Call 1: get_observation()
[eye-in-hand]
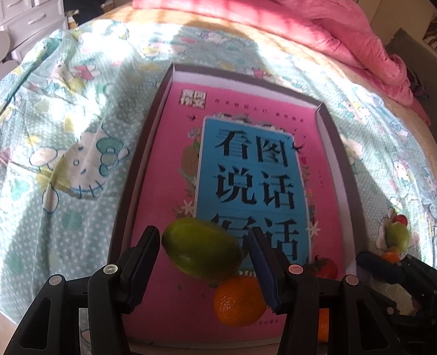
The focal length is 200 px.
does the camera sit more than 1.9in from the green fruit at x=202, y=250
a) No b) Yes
b
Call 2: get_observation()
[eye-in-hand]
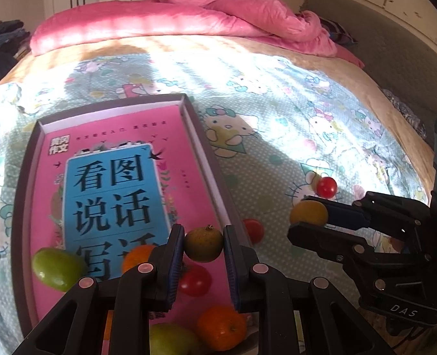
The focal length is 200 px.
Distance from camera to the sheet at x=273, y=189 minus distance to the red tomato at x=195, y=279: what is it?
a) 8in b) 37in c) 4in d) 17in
c
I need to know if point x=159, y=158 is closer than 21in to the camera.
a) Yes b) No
a
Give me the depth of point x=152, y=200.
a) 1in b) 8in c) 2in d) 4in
b
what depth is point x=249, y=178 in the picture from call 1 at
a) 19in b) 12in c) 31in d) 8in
d
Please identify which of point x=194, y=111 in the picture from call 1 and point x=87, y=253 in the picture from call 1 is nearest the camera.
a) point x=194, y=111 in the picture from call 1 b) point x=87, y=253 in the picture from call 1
b
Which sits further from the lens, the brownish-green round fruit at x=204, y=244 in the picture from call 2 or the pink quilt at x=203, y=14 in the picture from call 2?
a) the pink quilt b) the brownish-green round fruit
a
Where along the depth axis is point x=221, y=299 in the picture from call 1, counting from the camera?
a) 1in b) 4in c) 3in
b
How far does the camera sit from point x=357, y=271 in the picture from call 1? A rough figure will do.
6in
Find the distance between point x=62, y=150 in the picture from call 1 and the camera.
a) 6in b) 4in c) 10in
a
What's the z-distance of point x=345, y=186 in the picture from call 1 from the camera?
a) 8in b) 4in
a
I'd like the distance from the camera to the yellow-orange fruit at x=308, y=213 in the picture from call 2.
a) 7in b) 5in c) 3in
b
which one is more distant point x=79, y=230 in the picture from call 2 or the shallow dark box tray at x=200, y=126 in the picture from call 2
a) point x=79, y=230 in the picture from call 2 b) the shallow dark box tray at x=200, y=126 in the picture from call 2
b
